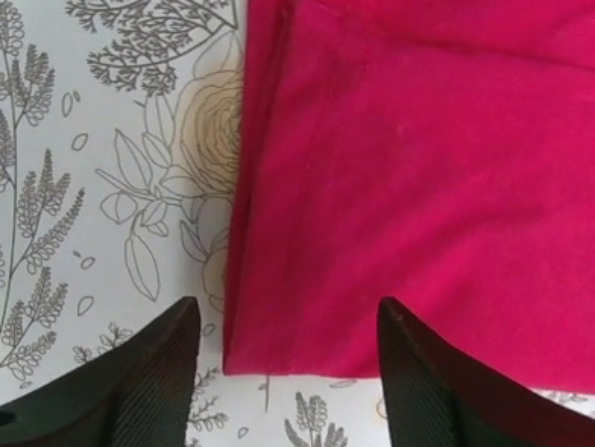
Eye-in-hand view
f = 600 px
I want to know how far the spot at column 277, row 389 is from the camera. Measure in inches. 7
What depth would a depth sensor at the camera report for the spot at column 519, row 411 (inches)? 3
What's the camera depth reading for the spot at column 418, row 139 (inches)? 6
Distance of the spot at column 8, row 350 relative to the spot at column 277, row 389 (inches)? 3
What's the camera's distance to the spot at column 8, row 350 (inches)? 7
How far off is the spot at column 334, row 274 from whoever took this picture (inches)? 7
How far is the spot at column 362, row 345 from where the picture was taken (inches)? 7
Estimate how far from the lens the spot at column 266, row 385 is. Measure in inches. 7
